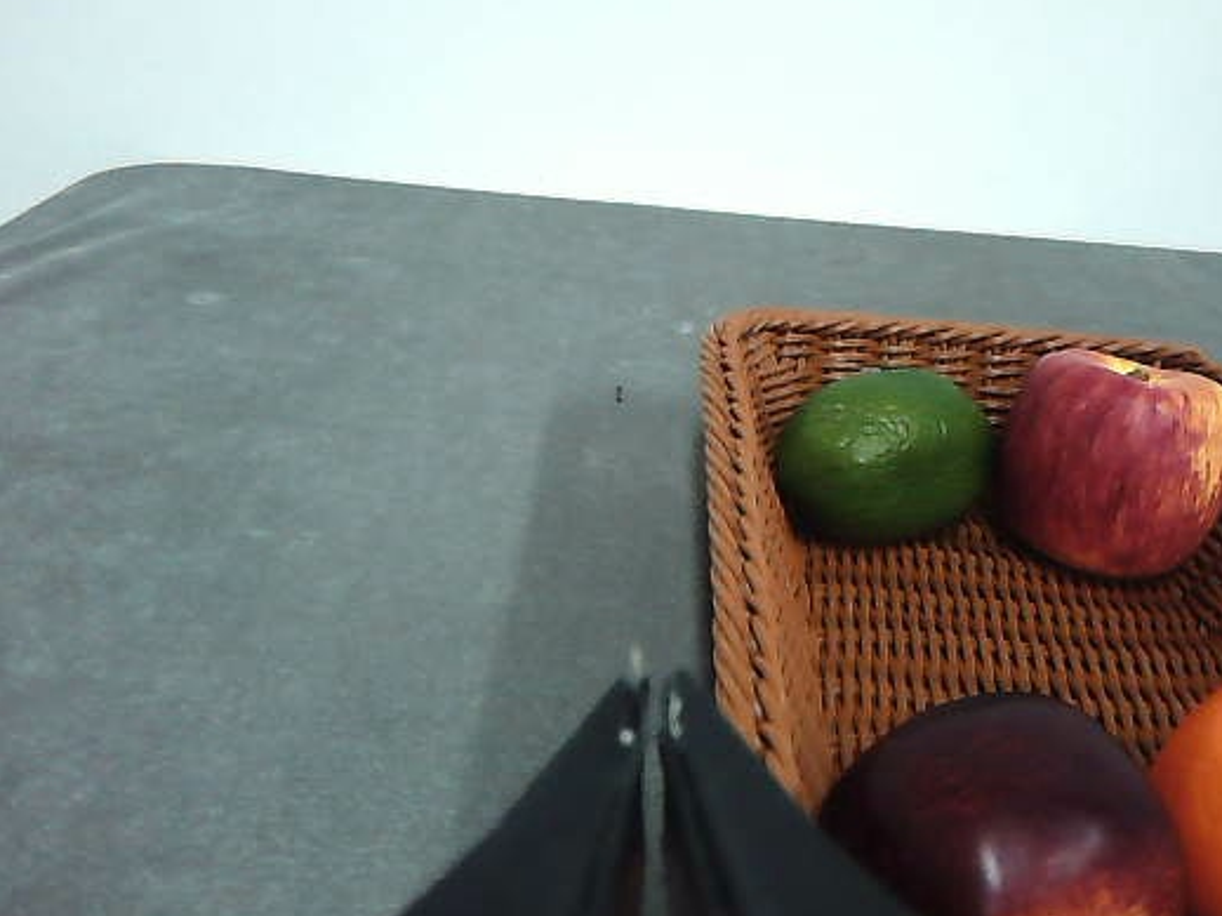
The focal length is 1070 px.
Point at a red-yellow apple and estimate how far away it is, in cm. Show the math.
Pixel: (1121, 450)
Edges: (1094, 570), (1138, 363)
Size in the image = sqrt((1138 - 1094)^2 + (570 - 363)^2) = 212 px
Real size: about 6.8 cm
Depth = focal length * real size / size in the image = 1070 * 6.8 / 212 = 34.3 cm
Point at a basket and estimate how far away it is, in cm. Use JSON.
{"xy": [834, 639], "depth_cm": 32.2}
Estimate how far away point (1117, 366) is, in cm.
34.8
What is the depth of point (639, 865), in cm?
10.9
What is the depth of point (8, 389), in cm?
43.2
